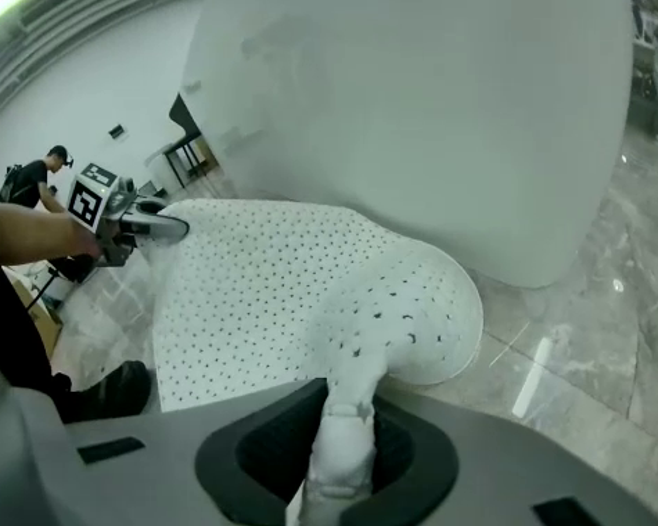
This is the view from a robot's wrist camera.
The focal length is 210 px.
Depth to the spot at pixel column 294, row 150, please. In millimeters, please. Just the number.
430
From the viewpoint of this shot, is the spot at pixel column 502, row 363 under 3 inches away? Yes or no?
No.
